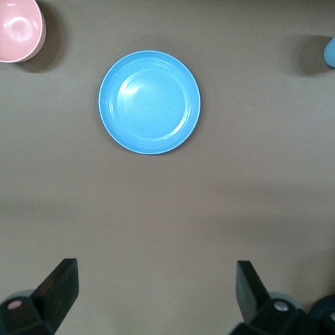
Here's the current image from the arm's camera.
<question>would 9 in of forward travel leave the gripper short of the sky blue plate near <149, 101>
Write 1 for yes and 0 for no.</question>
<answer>1</answer>
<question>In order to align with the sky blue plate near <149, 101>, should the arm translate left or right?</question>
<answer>left</answer>
